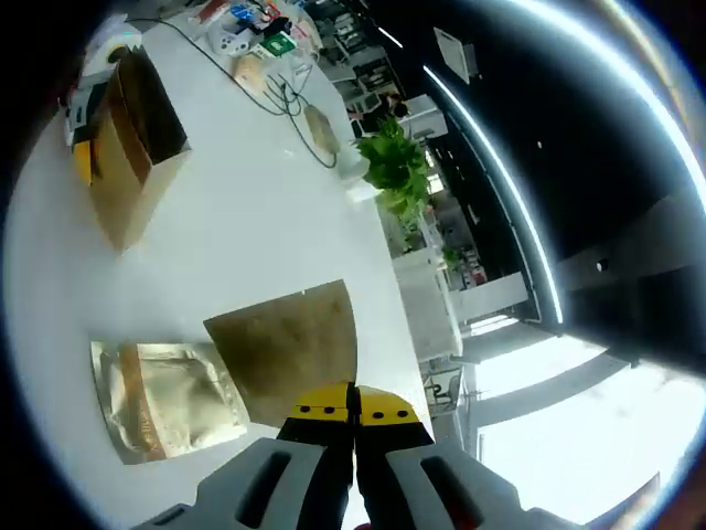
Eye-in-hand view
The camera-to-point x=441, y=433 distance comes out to 122 cm.
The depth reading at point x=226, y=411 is 20 cm.
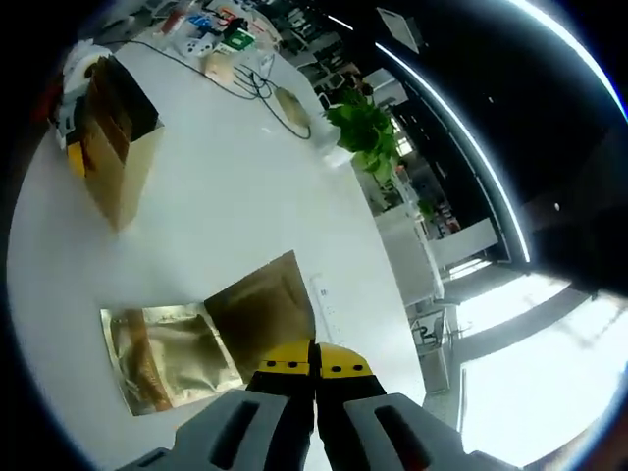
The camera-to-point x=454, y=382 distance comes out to 120 cm.
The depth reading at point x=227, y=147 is 38 cm.
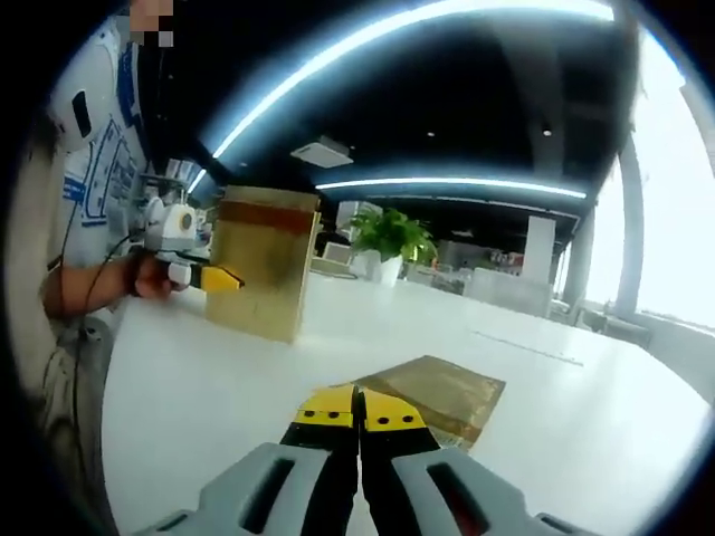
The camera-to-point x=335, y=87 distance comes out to 221 cm.
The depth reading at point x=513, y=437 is 13 cm.
